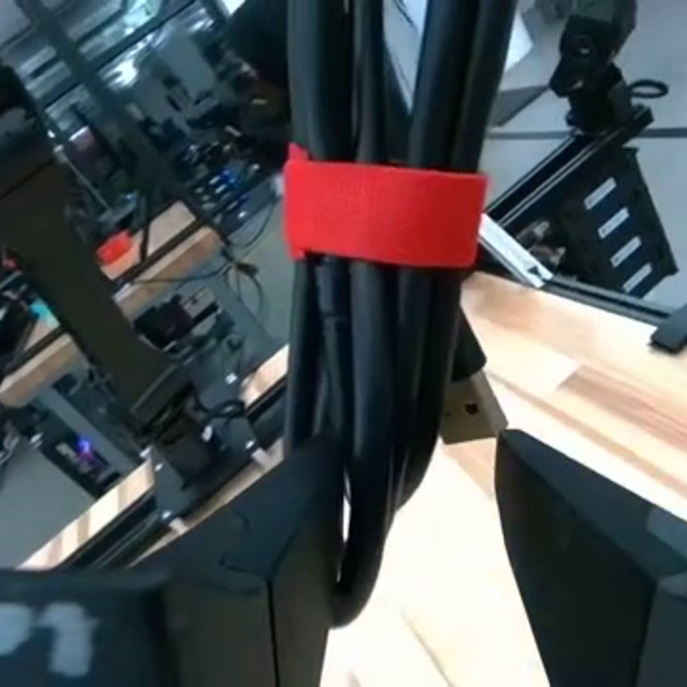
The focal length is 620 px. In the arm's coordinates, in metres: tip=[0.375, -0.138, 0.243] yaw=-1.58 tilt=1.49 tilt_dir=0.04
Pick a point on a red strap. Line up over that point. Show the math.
Red strap: at (386, 207)
Going straight down, the gripper lands at: (427, 457)
Error right in the picture ~ 0.018 m, after correcting for the viewing angle (in raw pixels, the point is left of the landing spot)
Error up in the picture ~ -0.007 m, after correcting for the viewing angle (in raw pixels, the point is above the landing spot)
Picture right, in the arm's axes = (cos(yaw), sin(yaw)) = (cos(-1.58), sin(-1.58)) = (-0.009, -1.000)
Picture up, in the arm's axes = (-sin(yaw), cos(yaw)) = (1.000, -0.009)
Move = error right * picture right + error up * picture up = 0.018 * (-0.009, -1.000) + (-0.007) * (1.000, -0.009) = (-0.007, -0.018) m
New position = tip + move = (0.375, -0.138) + (-0.007, -0.018) = (0.368, -0.156) m
Distance to move = sqrt((-0.007)**2 + (-0.018)**2) = 0.019 m
Already lined up (within 0.02 m)? 0.019 < 0.02, so yes
